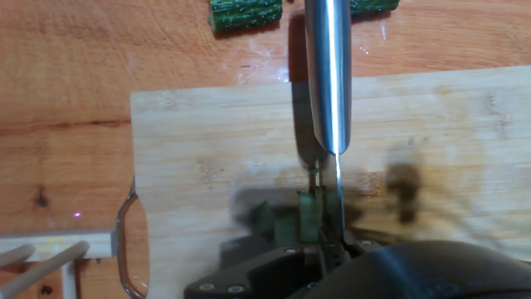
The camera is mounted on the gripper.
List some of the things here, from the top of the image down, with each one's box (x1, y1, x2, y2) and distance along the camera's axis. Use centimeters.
1. wooden cutting board: [131, 66, 531, 298], 28.9 cm
2. green cucumber piece: [299, 193, 323, 244], 28.5 cm
3. wooden rack: [0, 228, 118, 299], 28.9 cm

